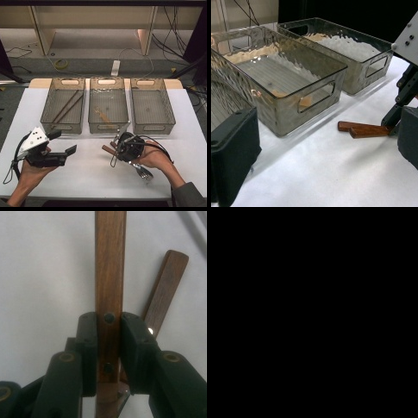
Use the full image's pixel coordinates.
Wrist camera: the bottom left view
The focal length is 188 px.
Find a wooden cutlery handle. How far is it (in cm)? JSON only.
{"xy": [110, 275], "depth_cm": 8.1}
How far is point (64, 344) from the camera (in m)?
0.136
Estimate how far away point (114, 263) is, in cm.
8.0
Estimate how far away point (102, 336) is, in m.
0.086
